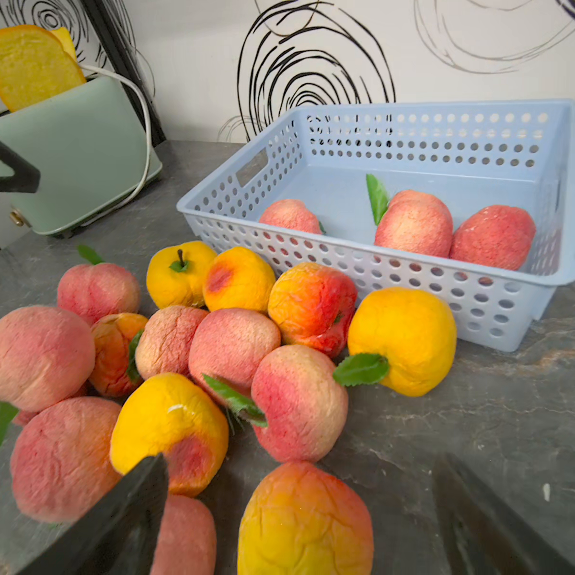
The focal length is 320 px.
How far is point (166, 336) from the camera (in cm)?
25.5
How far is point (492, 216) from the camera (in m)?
0.257
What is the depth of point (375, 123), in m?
0.422
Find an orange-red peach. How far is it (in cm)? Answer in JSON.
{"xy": [305, 523], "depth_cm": 14.4}
